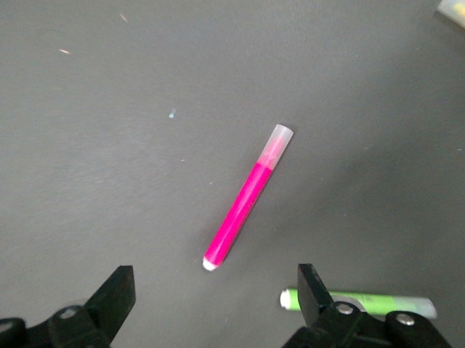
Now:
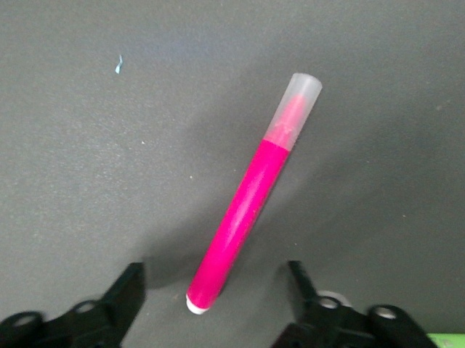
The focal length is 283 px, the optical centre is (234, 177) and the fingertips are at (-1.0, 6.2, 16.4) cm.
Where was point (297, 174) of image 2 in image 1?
[277, 184]
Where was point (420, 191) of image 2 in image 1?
[355, 200]
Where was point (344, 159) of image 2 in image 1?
[306, 177]
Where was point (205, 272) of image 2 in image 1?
[216, 244]
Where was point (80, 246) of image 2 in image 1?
[136, 224]
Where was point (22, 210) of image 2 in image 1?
[104, 198]
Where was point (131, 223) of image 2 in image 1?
[171, 210]
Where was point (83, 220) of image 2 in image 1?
[140, 207]
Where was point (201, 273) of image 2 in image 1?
[214, 244]
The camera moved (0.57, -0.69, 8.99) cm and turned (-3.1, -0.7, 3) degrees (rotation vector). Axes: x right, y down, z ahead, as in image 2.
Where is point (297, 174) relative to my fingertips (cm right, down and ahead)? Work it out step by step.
In image 1: (277, 184)
Lens distortion: small
Corrected for the turn = (277, 184) rotated by (3.1, 0.7, -3) degrees = (280, 166)
Shift in x = 280 - 297 = -17 px
Pixels from centre = 280 - 234 = 46 px
Depth = (focal length * move right - pixels from centre * move ahead) / shift = (283 * 0.57 - 46 * 8.99) / (-17) = (161.31 - 413.54) / (-17) = -252.23 / (-17) = 14.8 cm
Right of the camera = (x - centre x) * depth / focal length = (297 - 234) * 14.8 / 283 = 3.3 cm
Down from the camera = (y - centre y) * depth / focal length = (174 - 177) * 14.8 / 283 = -0.2 cm
From the fingertips = (right, down, depth) - fingertips = (3.3, -0.2, 14.8) - (-1.0, 6.2, 16.4) = (4.3, -6.4, -1.6) cm
Between the fingers? no
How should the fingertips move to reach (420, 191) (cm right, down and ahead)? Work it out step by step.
In image 1: (355, 200)
Lens distortion: small
Corrected for the turn = (355, 200) rotated by (3.1, 0.7, -3) degrees = (359, 178)
Shift in x = 359 - 420 = -61 px
Pixels from centre = 359 - 234 = 125 px
Depth = (focal length * move right - pixels from centre * move ahead) / shift = (283 * 0.57 - 125 * 8.99) / (-61) = (161.31 - 1123.75) / (-61) = -962.44 / (-61) = 15.8 cm
Right of the camera = (x - centre x) * depth / focal length = (420 - 234) * 15.8 / 283 = 10.4 cm
Down from the camera = (y - centre y) * depth / focal length = (191 - 177) * 15.8 / 283 = 0.8 cm
From the fingertips = (right, down, depth) - fingertips = (10.4, 0.8, 15.8) - (-1.0, 6.2, 16.4) = (11.4, -5.4, -0.6) cm
Between the fingers? no
